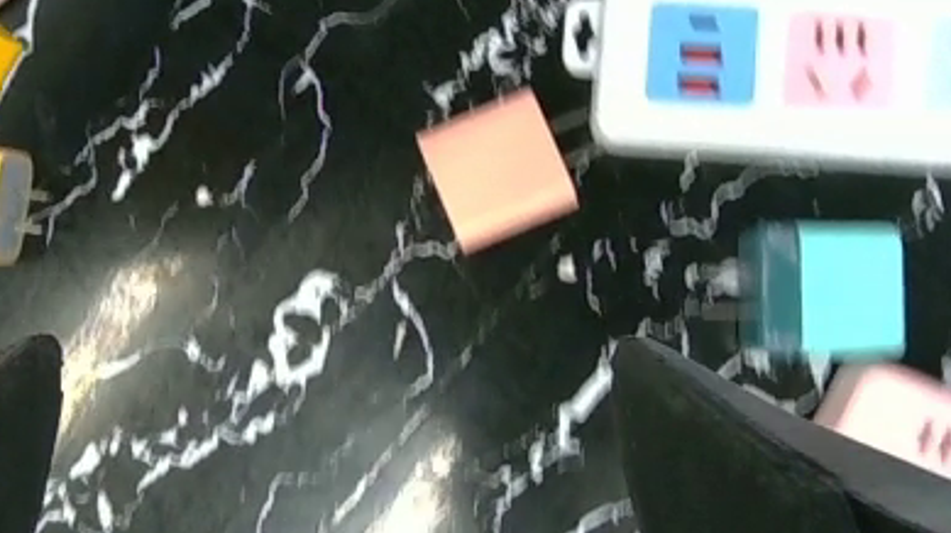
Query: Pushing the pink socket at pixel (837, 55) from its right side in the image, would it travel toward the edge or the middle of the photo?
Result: The middle
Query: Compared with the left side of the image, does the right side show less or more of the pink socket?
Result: More
